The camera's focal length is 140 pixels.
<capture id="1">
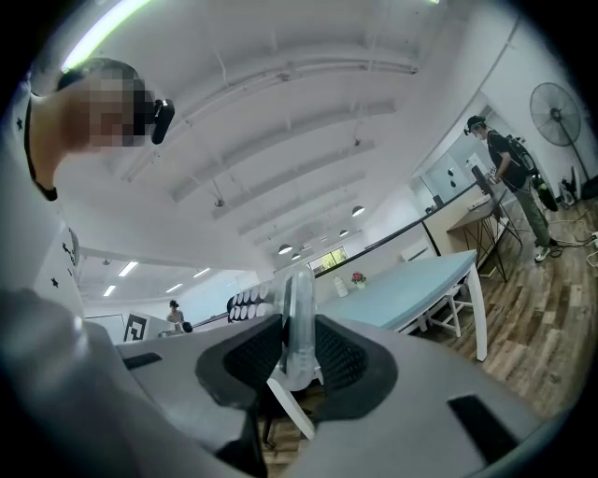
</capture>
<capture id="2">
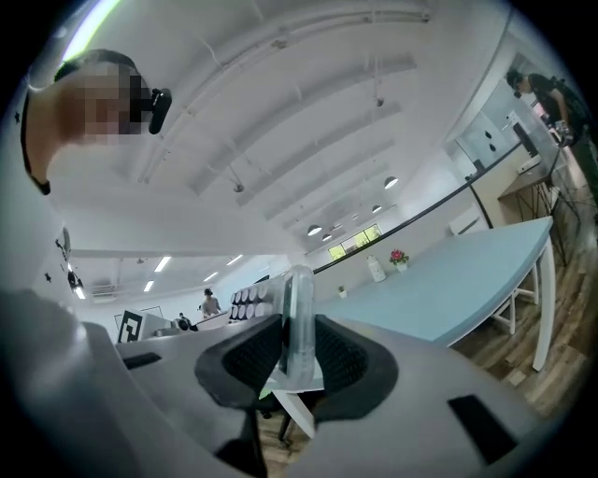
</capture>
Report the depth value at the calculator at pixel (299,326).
The camera is 0.3 feet from the calculator at pixel (299,326).
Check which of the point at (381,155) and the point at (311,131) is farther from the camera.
That would be the point at (381,155).
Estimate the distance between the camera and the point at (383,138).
It's about 11.3 feet away.
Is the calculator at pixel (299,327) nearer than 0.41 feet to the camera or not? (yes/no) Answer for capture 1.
Yes
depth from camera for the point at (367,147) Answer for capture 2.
It's about 12.2 feet away.
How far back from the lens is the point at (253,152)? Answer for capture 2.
It's roughly 8.5 feet from the lens.
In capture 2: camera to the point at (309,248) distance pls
I'd say 24.9 feet.
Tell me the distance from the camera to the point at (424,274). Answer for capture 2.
Maybe 1.8 feet.
